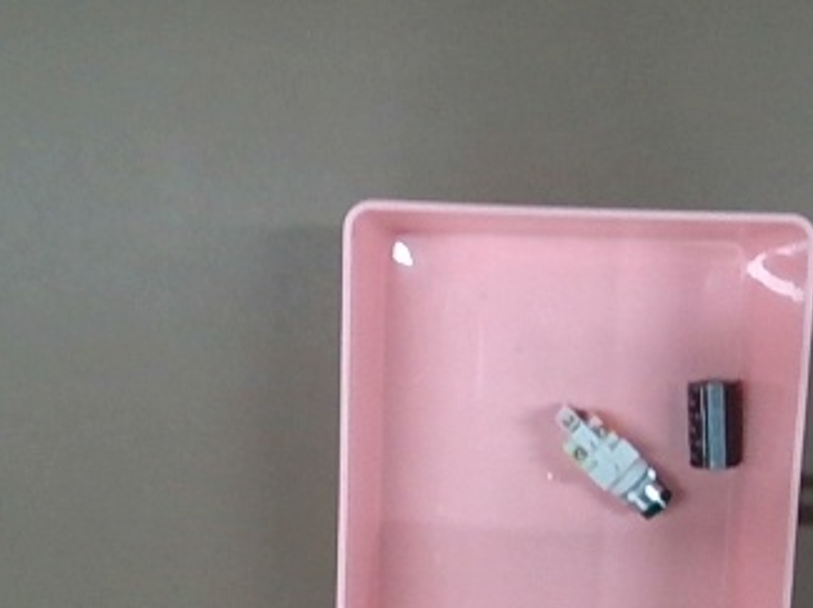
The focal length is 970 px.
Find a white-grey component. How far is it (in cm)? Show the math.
Location: (594, 446)
Opposite edges: (555, 417), (665, 504)
Size in pixels = √((665 − 555)² + (504 − 417)²) = 140 px
Real size ≈ 8.3 cm
Depth = focal length × real size / size in pixels = 970 × 8.3 / 140 = 57.5 cm
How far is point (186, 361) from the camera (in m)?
0.610
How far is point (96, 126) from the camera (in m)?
0.596
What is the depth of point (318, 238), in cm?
59.9
